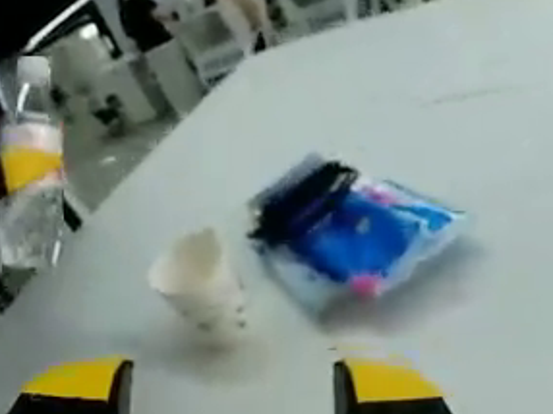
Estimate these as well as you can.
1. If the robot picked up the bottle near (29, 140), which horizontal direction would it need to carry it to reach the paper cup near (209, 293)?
right
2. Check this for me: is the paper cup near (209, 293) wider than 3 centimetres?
Yes.
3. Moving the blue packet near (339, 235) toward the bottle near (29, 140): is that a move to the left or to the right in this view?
left
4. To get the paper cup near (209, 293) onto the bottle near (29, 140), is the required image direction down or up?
up
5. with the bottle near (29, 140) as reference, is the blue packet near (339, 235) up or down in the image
down
